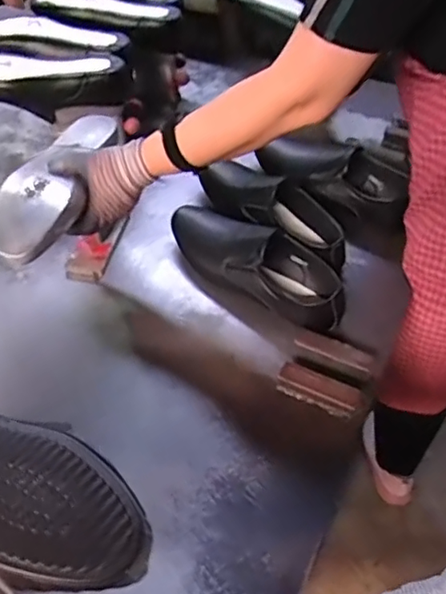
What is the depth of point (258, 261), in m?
0.776
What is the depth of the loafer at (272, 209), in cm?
88.2
